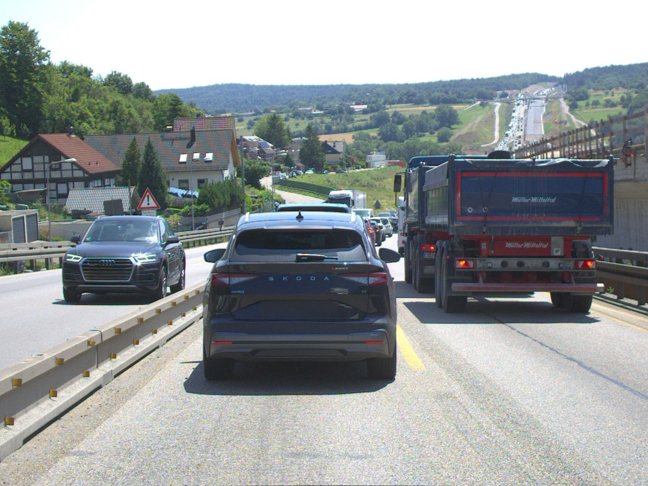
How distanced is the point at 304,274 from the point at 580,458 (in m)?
3.92

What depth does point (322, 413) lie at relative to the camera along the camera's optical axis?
35.9 feet

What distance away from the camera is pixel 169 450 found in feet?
30.6

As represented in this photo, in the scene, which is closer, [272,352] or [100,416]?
[100,416]

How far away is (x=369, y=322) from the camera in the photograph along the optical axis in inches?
477

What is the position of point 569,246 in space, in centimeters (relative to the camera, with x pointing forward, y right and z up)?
(2143, 379, -5)

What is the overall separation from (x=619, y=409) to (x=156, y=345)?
606cm

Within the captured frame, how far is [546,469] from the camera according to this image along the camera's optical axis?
8485 mm

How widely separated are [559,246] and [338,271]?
1002 centimetres

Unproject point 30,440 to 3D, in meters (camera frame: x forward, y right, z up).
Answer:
(9.30, -1.97, -1.32)

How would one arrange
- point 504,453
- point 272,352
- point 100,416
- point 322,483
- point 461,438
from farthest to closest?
point 272,352, point 100,416, point 461,438, point 504,453, point 322,483

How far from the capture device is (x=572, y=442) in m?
9.48

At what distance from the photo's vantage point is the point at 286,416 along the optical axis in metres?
10.9

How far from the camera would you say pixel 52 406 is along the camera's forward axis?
1036 cm

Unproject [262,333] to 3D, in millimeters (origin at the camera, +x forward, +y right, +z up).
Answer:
(12021, -532, -783)

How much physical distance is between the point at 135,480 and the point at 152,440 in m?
1.44

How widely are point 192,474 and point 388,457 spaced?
131 centimetres

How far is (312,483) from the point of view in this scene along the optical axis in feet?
26.5

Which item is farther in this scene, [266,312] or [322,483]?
[266,312]

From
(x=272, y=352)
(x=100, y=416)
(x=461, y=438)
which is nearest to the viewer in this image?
(x=461, y=438)

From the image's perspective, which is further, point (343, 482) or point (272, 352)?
point (272, 352)

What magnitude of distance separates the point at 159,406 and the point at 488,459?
3.46 meters

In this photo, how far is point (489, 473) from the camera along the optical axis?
832 cm
